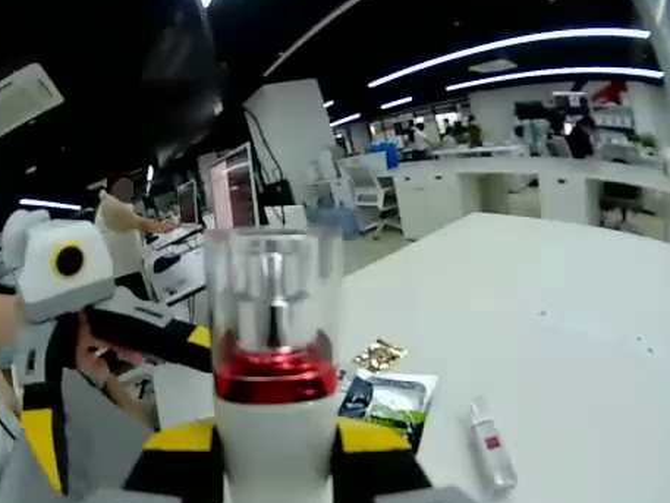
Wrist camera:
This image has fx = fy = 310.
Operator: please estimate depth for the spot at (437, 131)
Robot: 5.076 m
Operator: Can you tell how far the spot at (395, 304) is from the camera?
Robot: 0.598 m
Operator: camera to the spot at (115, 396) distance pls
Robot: 0.628 m
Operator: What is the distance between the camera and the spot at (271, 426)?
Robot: 0.076 m
